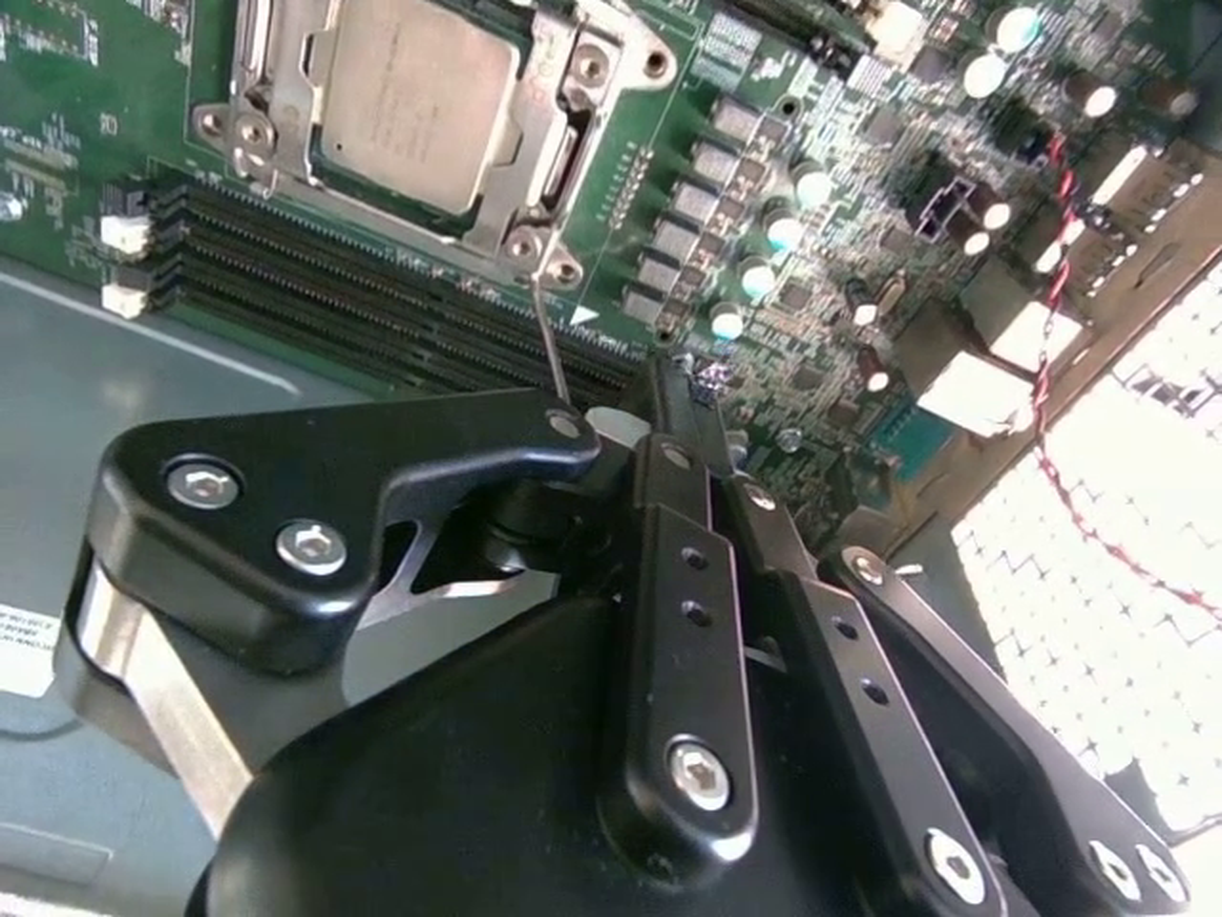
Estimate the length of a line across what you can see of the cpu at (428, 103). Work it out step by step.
Real size ≈ 4.0 cm
Edge pixels: (332, 66), (501, 132)
Size in the image = √((501 − 332)² + (132 − 66)²) = 181 px
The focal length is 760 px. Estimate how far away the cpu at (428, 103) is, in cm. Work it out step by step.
Distance = focal length × real size / size in the image = 760 × 4.0 / 181 = 16.8 cm
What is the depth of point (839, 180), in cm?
18.2
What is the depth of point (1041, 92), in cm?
16.6
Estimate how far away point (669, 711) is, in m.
0.068
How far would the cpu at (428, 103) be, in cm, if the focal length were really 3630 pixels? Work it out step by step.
Distance = focal length × real size / size in the image = 3630 × 4.0 / 181 = 80.2 cm
